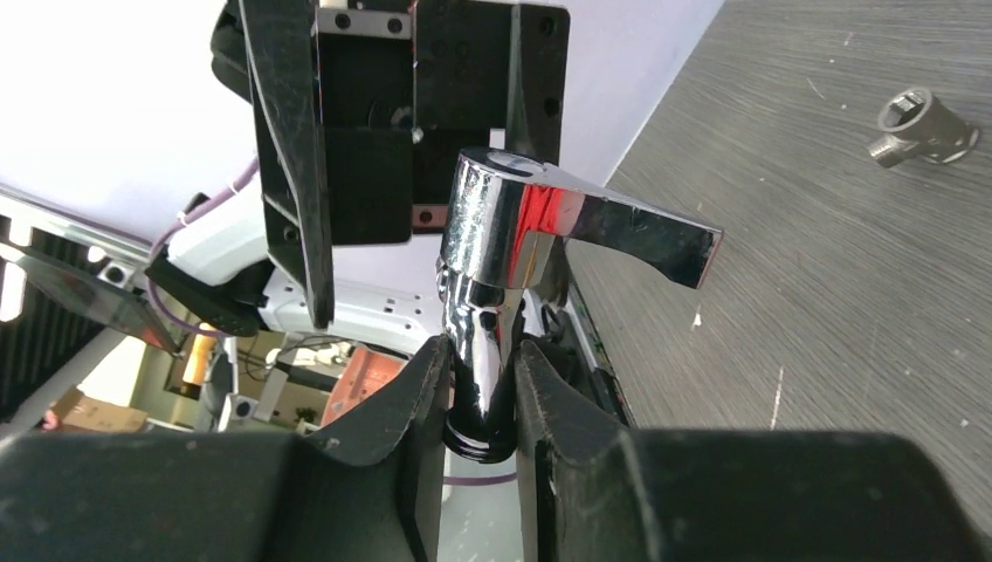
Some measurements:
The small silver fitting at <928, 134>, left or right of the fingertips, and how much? Right 240 mm.
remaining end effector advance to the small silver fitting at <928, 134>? 154 mm.
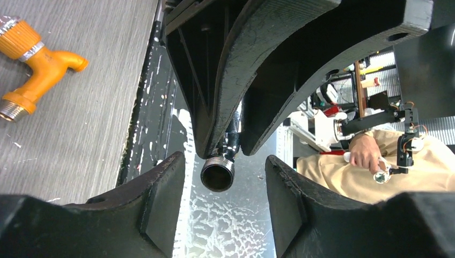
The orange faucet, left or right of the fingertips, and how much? Left 194 mm.
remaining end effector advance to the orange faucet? 138 mm.
